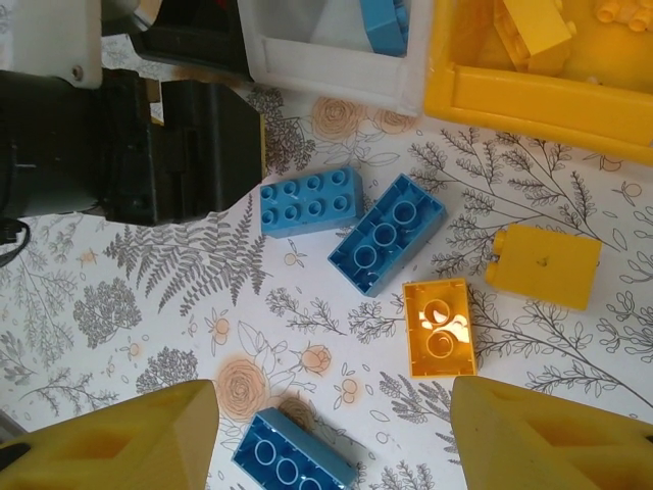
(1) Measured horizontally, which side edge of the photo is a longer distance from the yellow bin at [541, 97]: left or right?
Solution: left
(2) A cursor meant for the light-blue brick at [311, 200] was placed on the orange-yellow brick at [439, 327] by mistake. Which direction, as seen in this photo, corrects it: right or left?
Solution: left
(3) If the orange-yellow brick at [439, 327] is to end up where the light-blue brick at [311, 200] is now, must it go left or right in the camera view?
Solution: left
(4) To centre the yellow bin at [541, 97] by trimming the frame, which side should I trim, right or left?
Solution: left
